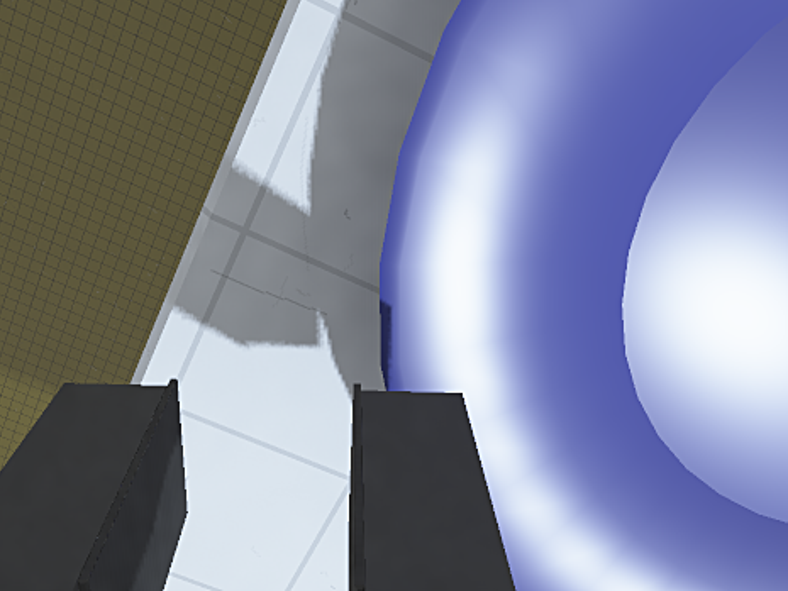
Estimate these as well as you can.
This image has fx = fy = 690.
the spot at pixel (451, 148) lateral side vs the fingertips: right
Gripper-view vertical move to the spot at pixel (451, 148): up
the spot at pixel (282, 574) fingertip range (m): 0.059
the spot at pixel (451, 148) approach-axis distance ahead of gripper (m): 0.013
